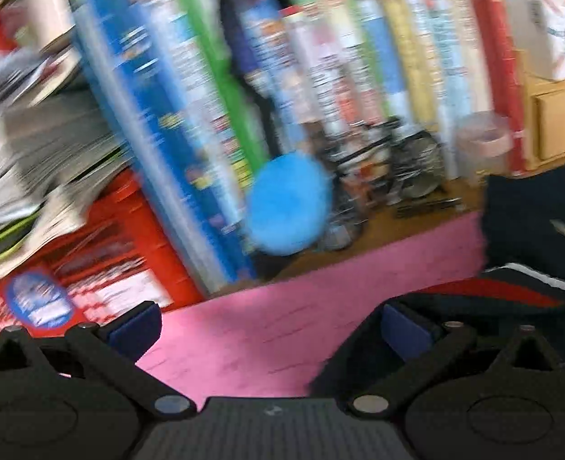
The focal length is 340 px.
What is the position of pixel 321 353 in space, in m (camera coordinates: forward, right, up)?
(0.202, 0.024, -0.077)

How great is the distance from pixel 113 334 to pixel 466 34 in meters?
0.347

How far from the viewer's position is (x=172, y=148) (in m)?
0.242

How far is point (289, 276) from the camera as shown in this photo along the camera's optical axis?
0.916ft

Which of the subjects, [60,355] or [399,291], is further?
[399,291]

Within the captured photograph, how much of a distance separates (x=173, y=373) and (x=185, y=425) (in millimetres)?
194

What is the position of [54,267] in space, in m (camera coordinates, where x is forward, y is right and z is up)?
(0.262, -0.210, -0.036)

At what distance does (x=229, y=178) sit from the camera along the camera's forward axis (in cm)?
26.3

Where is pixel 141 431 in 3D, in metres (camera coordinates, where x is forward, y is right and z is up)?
(0.051, -0.026, -0.037)

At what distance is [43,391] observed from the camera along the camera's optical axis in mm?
52

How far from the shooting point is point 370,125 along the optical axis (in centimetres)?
28.4

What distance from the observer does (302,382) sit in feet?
0.618

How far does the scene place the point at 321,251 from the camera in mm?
292

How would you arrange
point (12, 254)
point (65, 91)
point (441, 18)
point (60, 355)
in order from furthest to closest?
1. point (441, 18)
2. point (65, 91)
3. point (12, 254)
4. point (60, 355)

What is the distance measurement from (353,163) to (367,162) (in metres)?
0.014

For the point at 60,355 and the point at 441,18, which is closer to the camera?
the point at 60,355

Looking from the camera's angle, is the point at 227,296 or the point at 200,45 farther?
the point at 227,296

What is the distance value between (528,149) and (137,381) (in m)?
0.367

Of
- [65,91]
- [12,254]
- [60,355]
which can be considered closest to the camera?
[60,355]

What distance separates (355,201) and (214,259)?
0.134 m

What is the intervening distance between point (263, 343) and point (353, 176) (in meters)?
0.162

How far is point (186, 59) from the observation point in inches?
8.58

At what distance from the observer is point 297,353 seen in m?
0.208
